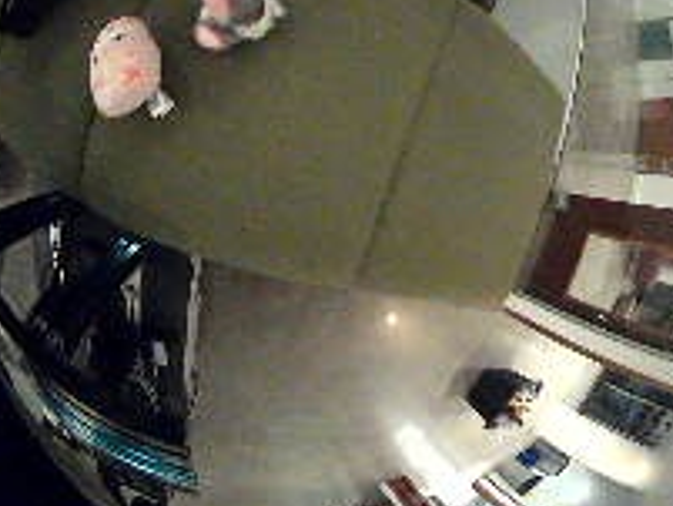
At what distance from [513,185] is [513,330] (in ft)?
4.984

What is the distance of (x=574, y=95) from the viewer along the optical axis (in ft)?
3.430

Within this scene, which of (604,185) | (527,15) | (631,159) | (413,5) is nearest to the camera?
(413,5)

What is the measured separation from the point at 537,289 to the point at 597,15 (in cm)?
261.5

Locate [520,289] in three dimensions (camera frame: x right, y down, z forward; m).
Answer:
(1.228, 0.338, 1.476)

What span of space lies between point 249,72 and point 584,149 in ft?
6.559

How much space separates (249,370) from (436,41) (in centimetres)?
132.1

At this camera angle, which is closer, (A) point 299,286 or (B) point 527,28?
(A) point 299,286

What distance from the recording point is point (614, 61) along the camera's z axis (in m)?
0.705

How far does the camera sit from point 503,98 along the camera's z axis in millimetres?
448

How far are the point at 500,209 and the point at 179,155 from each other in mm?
715

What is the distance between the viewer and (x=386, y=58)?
36.0cm

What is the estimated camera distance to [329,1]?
0.974ft

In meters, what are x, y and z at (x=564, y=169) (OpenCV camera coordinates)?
(1.632, -0.505, 1.258)

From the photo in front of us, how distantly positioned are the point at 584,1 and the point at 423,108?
2.870m

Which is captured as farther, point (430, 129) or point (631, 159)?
point (631, 159)

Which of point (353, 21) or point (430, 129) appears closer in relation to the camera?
point (353, 21)

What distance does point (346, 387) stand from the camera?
1262mm

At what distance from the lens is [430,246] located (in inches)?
21.26

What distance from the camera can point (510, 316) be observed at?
1.507 metres

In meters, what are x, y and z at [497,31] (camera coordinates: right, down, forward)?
(0.381, -0.538, 0.370)

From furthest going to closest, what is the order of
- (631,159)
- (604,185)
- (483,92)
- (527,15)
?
(527,15) → (604,185) → (631,159) → (483,92)

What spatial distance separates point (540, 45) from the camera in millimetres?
1284
